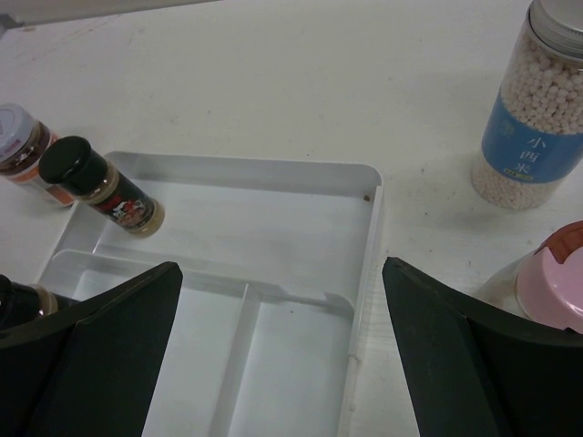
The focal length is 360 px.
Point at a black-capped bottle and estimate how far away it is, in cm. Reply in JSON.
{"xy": [71, 166], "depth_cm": 24.7}
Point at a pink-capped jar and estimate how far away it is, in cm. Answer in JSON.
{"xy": [539, 289], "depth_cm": 15.0}
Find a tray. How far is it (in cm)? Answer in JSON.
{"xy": [270, 240], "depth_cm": 30.3}
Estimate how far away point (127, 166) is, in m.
0.35
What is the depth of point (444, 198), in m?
0.28
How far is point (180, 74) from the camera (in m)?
0.44
